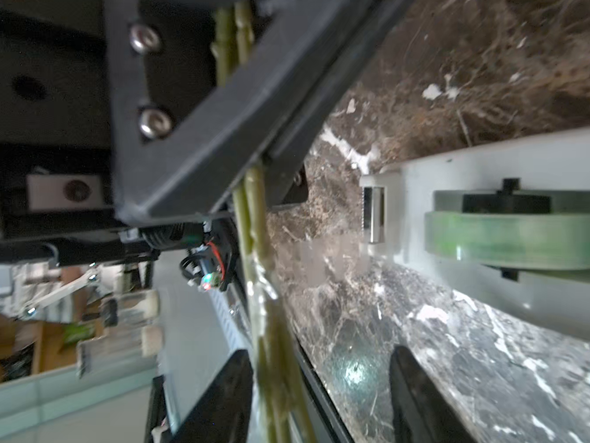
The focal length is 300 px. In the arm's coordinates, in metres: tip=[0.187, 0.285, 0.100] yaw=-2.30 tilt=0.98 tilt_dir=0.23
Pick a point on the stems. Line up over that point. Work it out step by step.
Stems: pixel (269, 366)
Spot straight below the gripper: (460, 305)
Offset right in the image ≈ 0.007 m (as if seen from straight overhead; perspective puts the point's pixel left of the landing spot)
Offset up in the image ≈ 0.009 m (as if seen from straight overhead; perspective puts the point's pixel below the landing spot)
Image right, in the arm's axes = (cos(yaw), sin(yaw)) = (cos(-2.30), sin(-2.30)) = (-0.666, -0.746)
Image up, in the arm's axes = (-sin(yaw), cos(yaw)) = (0.746, -0.666)
Move = offset right × image right + offset up × image up = 0.007 × (-0.666, -0.746) + 0.009 × (0.746, -0.666) = (0.002, -0.011) m
New position = tip + move = (0.187, 0.285) + (0.002, -0.011) = (0.189, 0.274) m
Length of the move = √(0.002² + (-0.011)²) = 0.011 m
Already lined up (within 0.02 m)? 0.011 < 0.02, so yes
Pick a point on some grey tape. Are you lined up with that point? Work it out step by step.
Grey tape: pixel (539, 230)
Spot straight below the gripper: (460, 305)
Offset right in the image ≈ 0.049 m
Offset up in the image ≈ 0.041 m
Image right, in the arm's axes = (cos(yaw), sin(yaw)) = (cos(-2.30), sin(-2.30)) = (-0.666, -0.746)
Image up, in the arm's axes = (-sin(yaw), cos(yaw)) = (0.746, -0.666)
Move = offset right × image right + offset up × image up = 0.049 × (-0.666, -0.746) + 0.041 × (0.746, -0.666) = (-0.002, -0.064) m
New position = tip + move = (0.187, 0.285) + (-0.002, -0.064) = (0.185, 0.221) m
Length of the move = √((-0.002)² + (-0.064)²) = 0.064 m
Lined up (within 0.02 m)? 0.064 ≥ 0.02, so no
